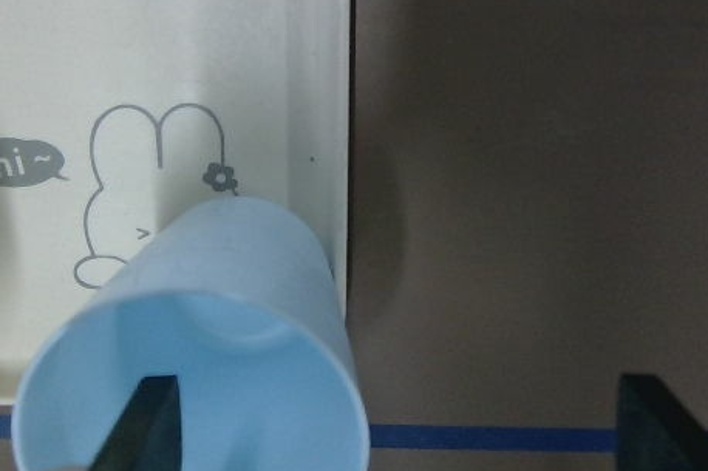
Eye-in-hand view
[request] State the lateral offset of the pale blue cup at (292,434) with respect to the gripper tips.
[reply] left by 1.1 in
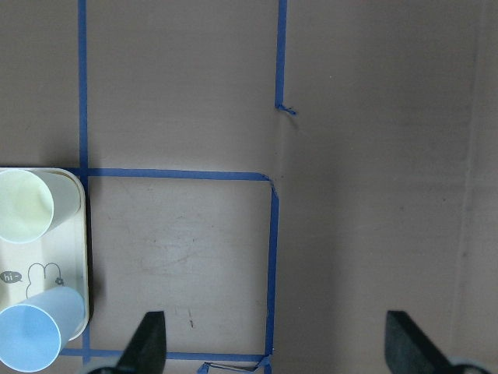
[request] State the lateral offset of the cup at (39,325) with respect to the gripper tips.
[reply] left by 11.0 in
